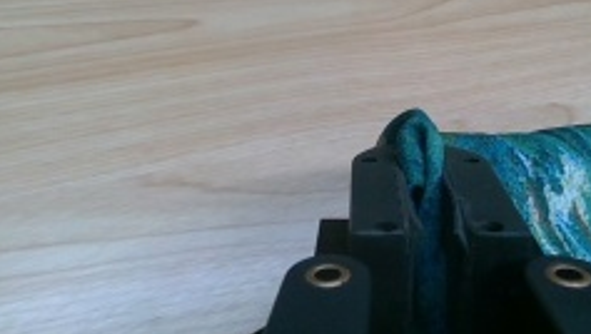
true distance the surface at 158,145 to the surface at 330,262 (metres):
0.094
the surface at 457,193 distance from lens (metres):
0.086
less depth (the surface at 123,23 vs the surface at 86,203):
surface at 86,203
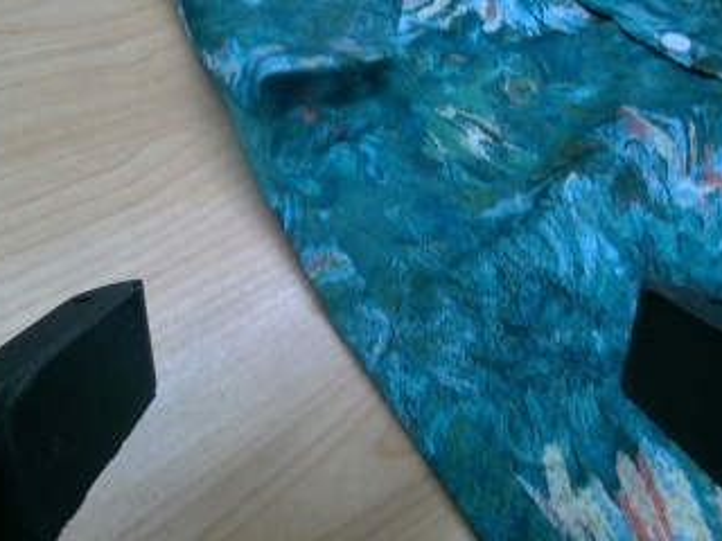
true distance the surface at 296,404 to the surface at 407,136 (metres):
0.108
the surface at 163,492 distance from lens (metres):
0.115
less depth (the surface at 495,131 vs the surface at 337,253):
surface at 337,253
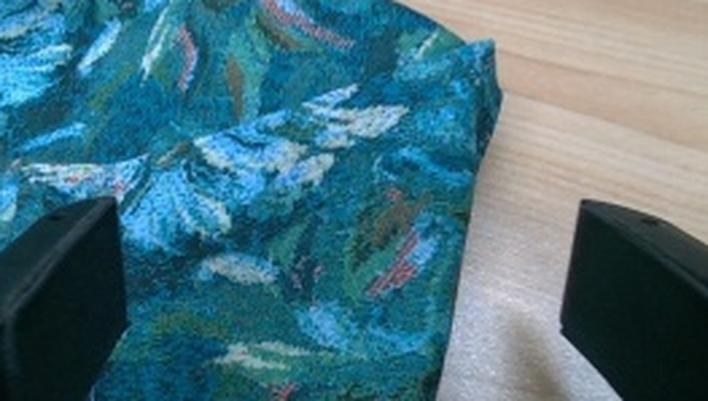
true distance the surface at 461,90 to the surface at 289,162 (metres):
0.038
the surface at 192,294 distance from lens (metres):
0.115
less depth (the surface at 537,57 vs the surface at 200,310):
surface at 200,310
